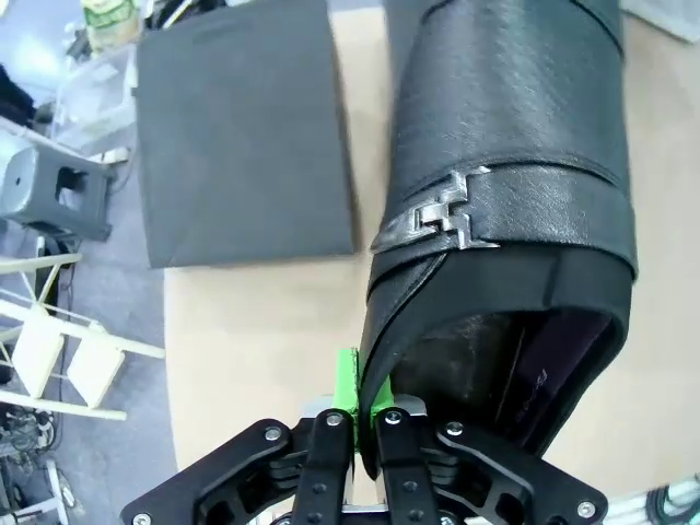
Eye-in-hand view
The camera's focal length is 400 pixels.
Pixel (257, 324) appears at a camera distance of 0.413 m.
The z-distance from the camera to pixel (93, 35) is 1.395 m.
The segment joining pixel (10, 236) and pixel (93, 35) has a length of 1.388 m.
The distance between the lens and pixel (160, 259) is 0.370 m.
